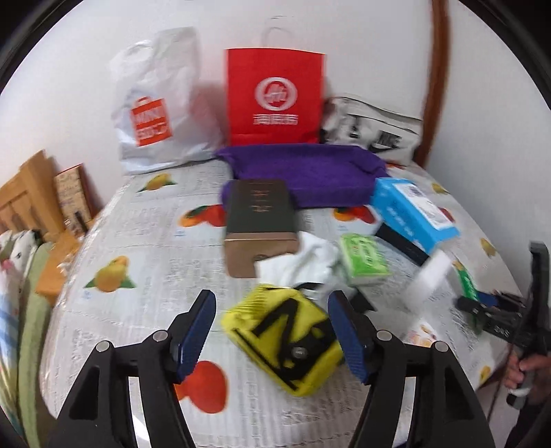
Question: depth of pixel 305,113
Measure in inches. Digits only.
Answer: 17.4

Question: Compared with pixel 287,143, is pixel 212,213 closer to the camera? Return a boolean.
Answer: True

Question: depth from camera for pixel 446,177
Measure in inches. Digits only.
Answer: 22.4

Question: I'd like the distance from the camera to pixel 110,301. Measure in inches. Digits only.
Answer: 7.8

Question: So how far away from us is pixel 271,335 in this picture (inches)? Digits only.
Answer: 6.5

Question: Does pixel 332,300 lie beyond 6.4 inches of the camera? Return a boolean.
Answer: False

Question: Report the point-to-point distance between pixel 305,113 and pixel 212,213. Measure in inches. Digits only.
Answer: 13.3

